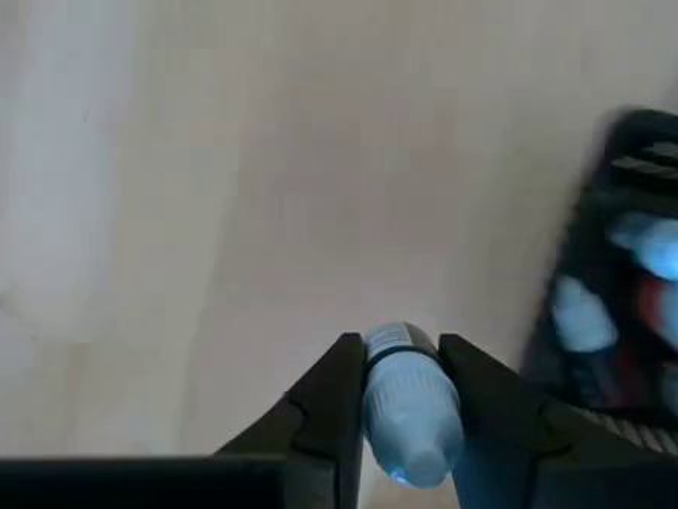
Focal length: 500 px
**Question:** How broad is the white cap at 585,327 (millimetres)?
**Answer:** 18

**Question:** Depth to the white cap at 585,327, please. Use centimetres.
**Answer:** 17.5

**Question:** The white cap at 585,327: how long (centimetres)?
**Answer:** 2.8

